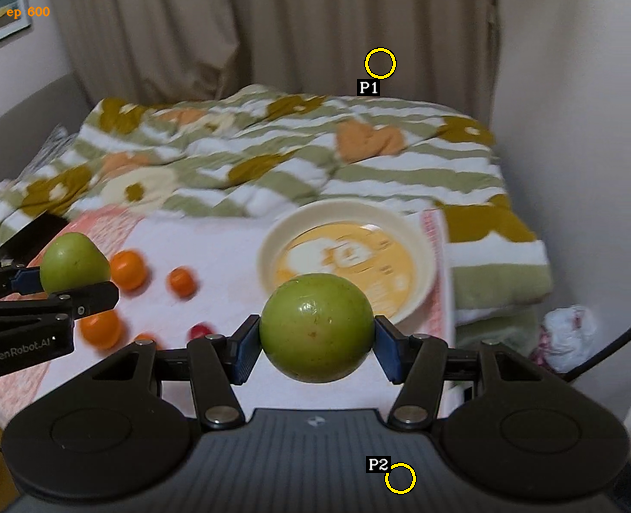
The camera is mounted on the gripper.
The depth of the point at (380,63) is 119.2 cm.
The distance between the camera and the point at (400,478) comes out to 4.1 cm.
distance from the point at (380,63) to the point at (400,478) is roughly 146.8 cm
